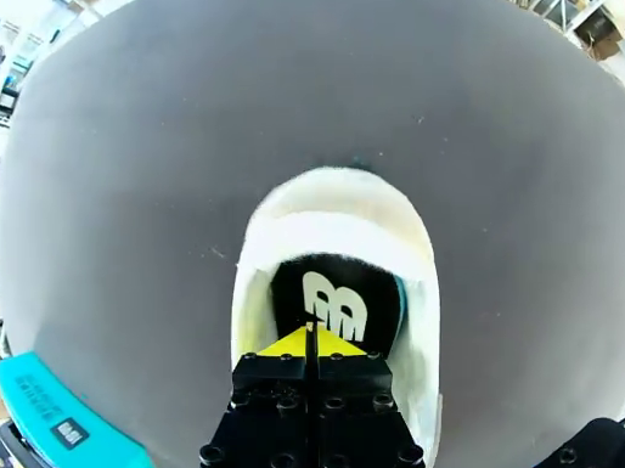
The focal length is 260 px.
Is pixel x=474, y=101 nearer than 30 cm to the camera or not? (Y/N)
Y
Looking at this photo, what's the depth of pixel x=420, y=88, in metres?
Approx. 0.165 m
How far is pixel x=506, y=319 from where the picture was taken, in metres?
Approx. 0.160 m
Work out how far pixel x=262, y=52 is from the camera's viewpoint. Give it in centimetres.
Approx. 17.6 cm
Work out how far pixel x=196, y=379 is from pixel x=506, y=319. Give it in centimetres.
Approx. 27.3 cm
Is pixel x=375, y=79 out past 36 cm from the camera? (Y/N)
N
